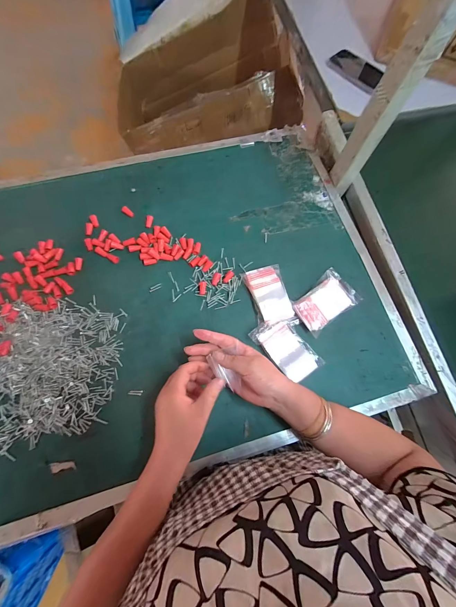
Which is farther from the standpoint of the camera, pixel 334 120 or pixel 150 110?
pixel 150 110

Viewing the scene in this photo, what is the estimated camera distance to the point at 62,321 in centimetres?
43.8

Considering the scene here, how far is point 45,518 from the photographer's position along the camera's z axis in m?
0.359

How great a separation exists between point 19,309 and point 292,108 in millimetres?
962

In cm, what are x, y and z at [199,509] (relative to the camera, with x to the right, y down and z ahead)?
(-3.0, 22.0, 28.0)

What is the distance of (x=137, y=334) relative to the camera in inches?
17.32

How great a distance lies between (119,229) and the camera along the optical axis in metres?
0.497

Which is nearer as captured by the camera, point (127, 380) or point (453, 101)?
point (127, 380)

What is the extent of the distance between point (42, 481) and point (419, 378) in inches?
23.52

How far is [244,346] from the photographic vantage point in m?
0.378

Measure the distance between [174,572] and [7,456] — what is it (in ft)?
1.088

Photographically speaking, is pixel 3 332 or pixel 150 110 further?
pixel 150 110

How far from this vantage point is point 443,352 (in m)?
0.437

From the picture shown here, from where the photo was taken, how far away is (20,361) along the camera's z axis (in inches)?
16.06

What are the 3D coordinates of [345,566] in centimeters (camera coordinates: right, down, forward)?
(8.2, 18.3, 18.3)

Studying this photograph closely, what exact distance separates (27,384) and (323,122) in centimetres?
77.4

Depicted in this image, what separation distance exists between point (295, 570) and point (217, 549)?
59 mm

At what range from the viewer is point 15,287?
455 millimetres

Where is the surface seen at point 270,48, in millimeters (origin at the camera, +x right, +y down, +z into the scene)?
(167, -1005, 1032)

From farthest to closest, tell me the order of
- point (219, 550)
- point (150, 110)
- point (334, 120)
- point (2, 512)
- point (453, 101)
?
point (150, 110) → point (453, 101) → point (334, 120) → point (2, 512) → point (219, 550)

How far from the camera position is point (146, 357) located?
42.9 cm

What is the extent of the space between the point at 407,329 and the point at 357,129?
352mm

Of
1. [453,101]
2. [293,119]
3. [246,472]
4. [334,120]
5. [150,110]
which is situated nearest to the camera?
[246,472]
